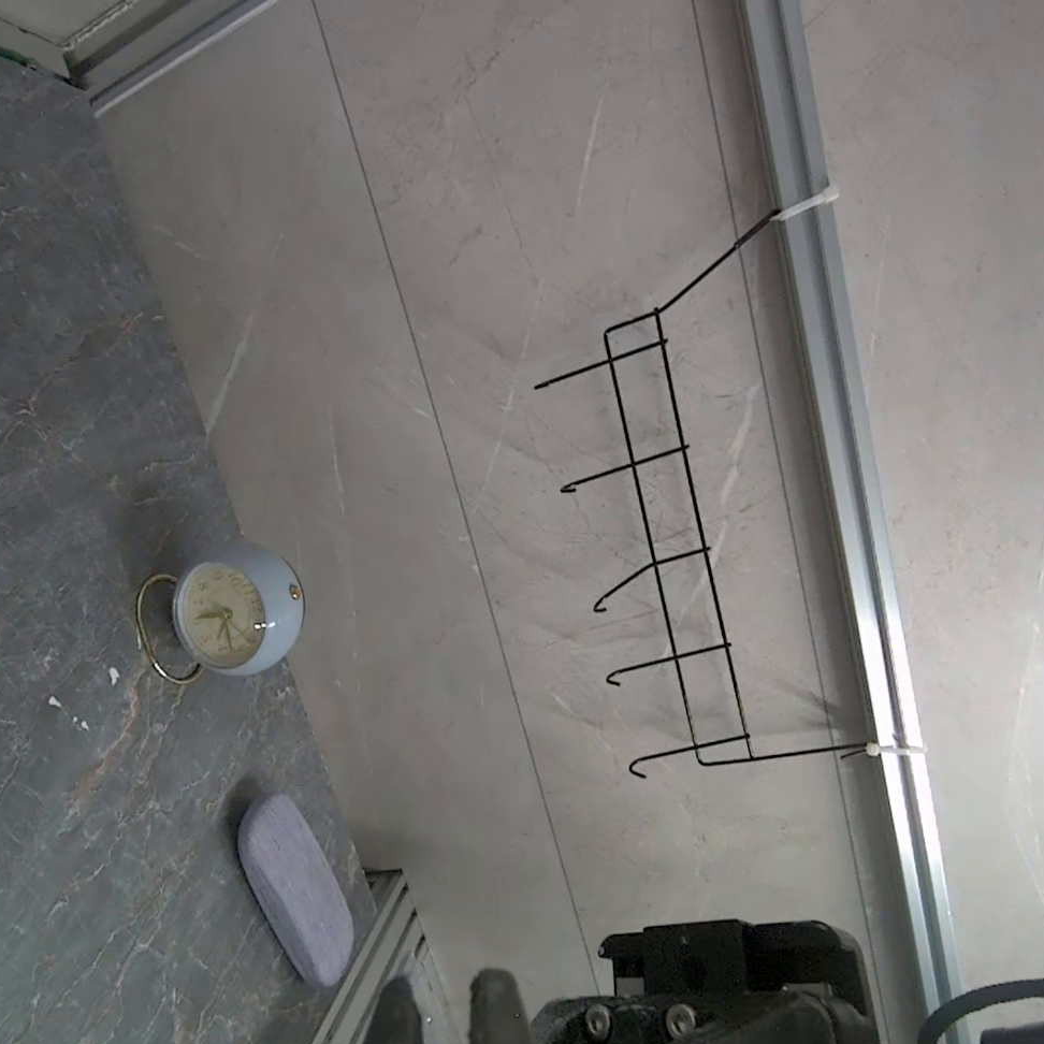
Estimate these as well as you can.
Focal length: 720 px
[INFO] the grey cushion at (x=281, y=856) distance to camera: 21.2 in
[INFO] width of the grey cushion at (x=281, y=856): 2.3 in
[INFO] max dimension of the grey cushion at (x=281, y=856): 6.2 in
